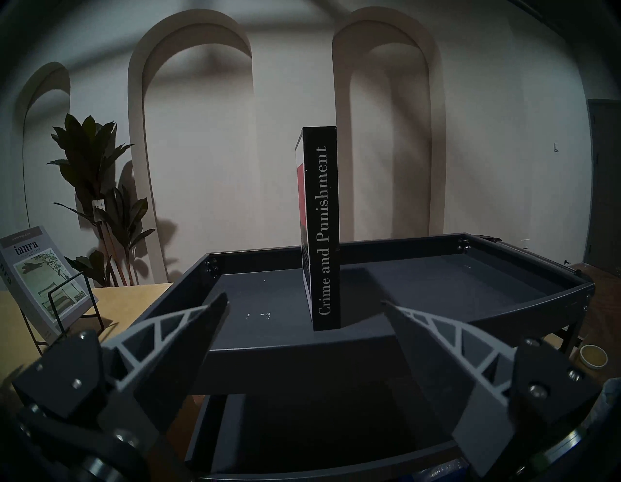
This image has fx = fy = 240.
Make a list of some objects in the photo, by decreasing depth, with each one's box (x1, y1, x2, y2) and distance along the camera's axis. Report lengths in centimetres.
1. green potted plant: [48, 114, 155, 286]; 107.0 cm
2. black book: [295, 127, 341, 331]; 27.3 cm

